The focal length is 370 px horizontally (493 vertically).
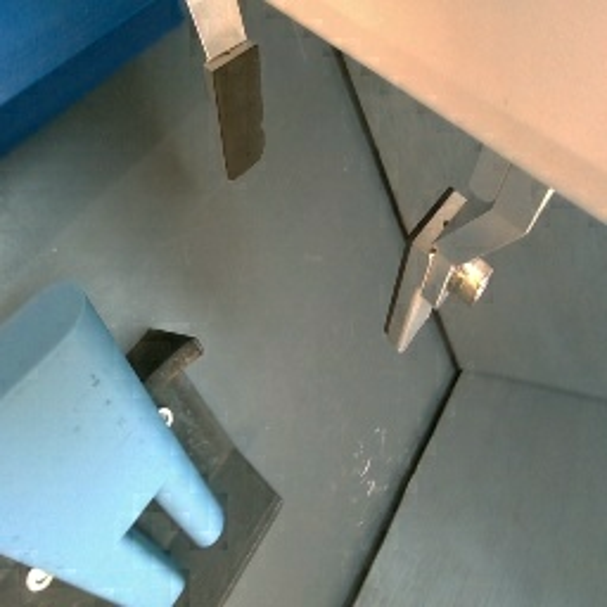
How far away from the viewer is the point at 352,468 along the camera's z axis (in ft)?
0.994

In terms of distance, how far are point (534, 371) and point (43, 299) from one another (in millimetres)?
407

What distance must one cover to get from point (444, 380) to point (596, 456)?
0.471 feet

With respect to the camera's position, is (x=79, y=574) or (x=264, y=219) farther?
(x=264, y=219)

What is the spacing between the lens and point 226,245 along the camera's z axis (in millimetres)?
241

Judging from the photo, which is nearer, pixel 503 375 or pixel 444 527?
pixel 444 527

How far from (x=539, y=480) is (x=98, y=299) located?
375mm

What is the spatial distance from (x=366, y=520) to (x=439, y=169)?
0.231m

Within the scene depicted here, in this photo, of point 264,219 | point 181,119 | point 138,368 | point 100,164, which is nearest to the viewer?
point 138,368

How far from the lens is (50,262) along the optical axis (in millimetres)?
186

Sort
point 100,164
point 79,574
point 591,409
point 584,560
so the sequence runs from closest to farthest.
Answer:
point 79,574, point 100,164, point 584,560, point 591,409

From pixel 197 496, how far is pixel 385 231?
22.6 centimetres

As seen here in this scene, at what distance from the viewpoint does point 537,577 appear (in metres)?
0.301

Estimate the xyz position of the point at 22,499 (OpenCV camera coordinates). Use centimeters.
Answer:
(-7.7, 4.1, 10.3)

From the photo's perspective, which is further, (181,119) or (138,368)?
(181,119)

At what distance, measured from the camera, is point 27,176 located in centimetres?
18.1

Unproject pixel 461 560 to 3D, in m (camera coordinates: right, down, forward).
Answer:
(0.137, 0.160, 0.304)

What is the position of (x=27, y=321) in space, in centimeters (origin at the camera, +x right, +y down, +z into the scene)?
(-7.2, 0.4, 9.8)

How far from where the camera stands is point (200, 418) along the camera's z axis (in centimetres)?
22.3

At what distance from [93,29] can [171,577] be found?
0.196m

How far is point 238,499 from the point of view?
22.1 cm

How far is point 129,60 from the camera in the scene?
8.05 inches

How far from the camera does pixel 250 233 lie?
250 millimetres
